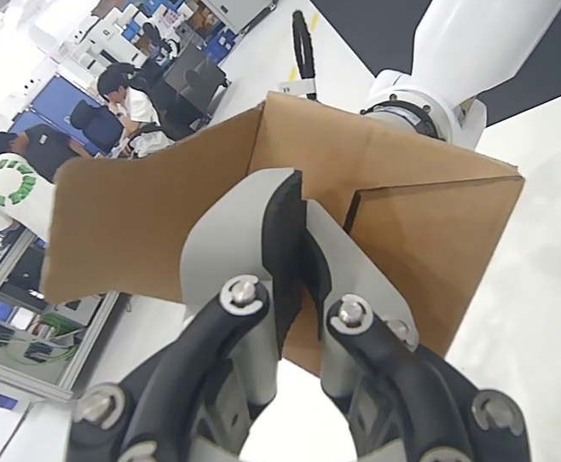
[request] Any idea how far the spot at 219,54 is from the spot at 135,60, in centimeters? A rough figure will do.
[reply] around 187 cm
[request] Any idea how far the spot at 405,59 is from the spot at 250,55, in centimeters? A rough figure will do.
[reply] around 414 cm
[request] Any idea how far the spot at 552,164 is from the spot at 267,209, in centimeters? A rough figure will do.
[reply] around 48 cm
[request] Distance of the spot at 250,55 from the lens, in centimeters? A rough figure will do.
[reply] around 481 cm
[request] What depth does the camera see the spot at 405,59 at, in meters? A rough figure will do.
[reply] around 1.07 m
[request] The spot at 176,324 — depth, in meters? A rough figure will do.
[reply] around 2.37 m
